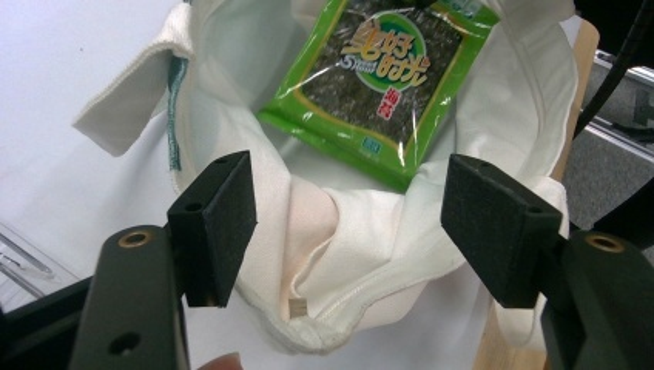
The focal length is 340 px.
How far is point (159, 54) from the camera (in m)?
0.112
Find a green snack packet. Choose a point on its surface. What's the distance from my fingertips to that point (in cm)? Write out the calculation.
Where the fingertips would meet: pixel (341, 170), depth ≈ 10.8 cm
Green snack packet: pixel (361, 100), depth ≈ 22.6 cm
Ahead = object depth - fingertip depth = 22.6 - 10.8 = 11.8 cm
Right of the fingertips ≈ 1.9 cm
Down from the fingertips ≈ -5.2 cm
Distance = sqrt(ahead^2 + right^2 + down^2) = sqrt(11.8^2 + 1.9^2 + (-5.2)^2) = 13.0 cm
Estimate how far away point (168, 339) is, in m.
0.049
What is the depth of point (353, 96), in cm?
22.6
